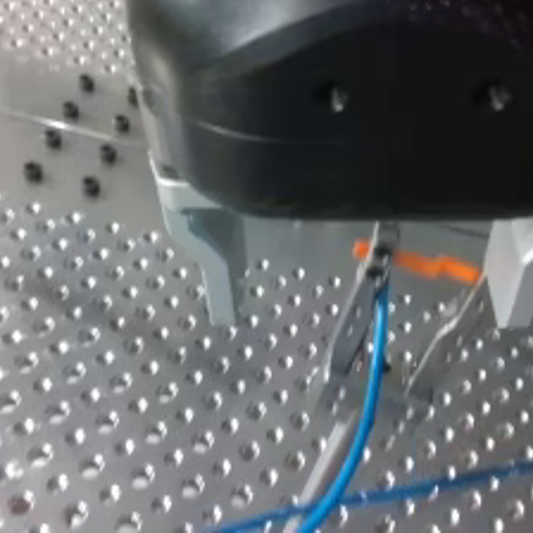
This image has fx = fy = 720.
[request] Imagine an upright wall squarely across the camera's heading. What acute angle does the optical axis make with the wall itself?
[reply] About 45°.
